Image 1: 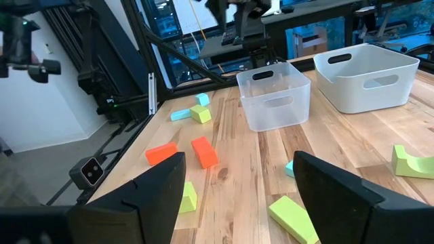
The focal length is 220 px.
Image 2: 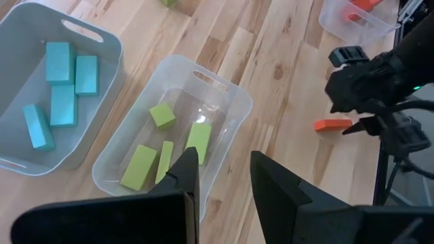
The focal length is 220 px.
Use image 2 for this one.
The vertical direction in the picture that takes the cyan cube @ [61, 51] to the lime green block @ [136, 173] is down.
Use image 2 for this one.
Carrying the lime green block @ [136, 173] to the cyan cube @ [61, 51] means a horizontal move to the left in the frame.
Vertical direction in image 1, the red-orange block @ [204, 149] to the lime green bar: down.
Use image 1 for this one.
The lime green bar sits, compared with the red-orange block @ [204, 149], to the right in the photo.
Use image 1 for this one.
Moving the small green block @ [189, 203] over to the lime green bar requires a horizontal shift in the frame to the right.
